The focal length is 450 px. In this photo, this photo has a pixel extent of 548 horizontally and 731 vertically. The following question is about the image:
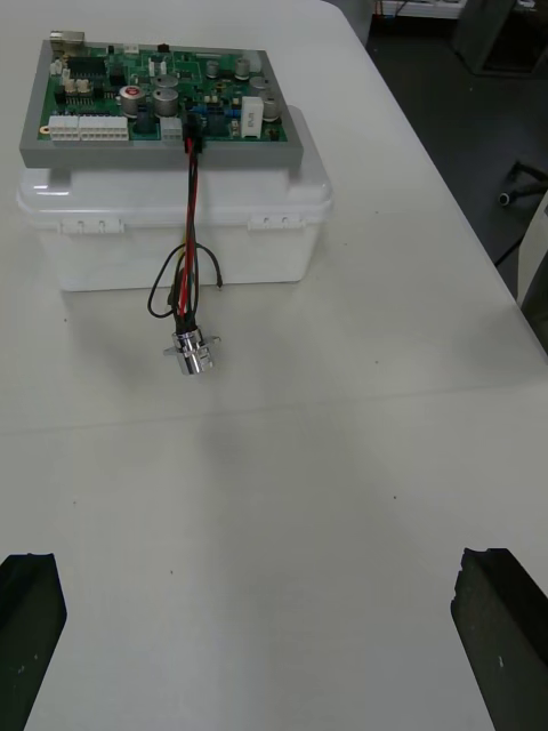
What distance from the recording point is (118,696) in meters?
0.262

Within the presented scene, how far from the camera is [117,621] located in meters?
0.282

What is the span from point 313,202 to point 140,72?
0.581ft

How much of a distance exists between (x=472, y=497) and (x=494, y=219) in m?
1.697

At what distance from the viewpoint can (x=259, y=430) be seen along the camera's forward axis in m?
0.368

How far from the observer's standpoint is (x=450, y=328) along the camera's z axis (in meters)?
0.457

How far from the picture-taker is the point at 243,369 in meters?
0.398

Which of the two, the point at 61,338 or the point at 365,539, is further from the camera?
the point at 61,338

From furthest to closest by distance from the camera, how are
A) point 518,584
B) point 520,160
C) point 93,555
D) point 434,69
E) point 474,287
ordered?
point 434,69 → point 520,160 → point 474,287 → point 93,555 → point 518,584

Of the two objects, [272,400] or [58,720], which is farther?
[272,400]

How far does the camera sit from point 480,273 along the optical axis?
511 mm

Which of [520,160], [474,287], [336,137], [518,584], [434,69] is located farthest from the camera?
[434,69]

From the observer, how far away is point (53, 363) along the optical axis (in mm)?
377

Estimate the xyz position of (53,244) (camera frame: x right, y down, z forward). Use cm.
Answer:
(-17.7, -9.7, 36.2)

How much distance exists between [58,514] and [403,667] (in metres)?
0.254

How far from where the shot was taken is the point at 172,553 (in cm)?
30.9

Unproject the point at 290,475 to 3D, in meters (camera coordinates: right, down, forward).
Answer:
(0.016, 0.088, 0.350)

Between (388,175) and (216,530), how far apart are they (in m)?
0.504

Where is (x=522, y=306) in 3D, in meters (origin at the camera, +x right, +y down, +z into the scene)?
(0.272, -0.062, 0.480)

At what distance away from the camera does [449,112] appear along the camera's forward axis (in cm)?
217.3

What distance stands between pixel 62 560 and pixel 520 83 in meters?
3.141

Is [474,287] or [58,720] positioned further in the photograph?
[474,287]

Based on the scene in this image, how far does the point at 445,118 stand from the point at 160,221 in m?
2.281
